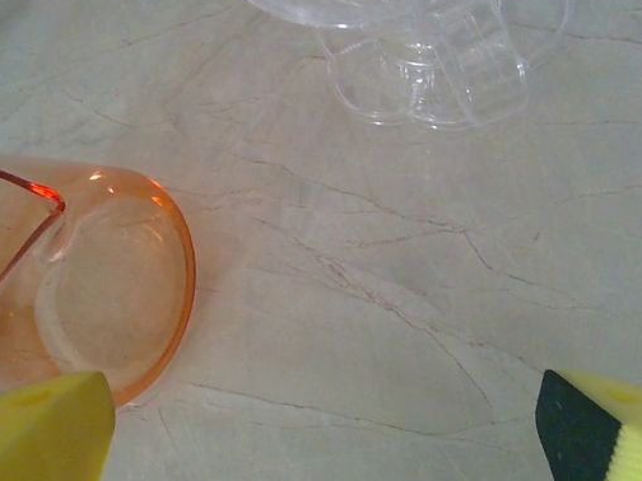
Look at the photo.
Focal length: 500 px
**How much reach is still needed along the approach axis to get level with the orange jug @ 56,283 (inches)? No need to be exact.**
5 inches

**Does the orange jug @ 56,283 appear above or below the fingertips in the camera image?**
above

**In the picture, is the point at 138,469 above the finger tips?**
no

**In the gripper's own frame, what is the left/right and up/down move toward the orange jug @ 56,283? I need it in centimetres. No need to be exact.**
13 centimetres left, 7 centimetres down

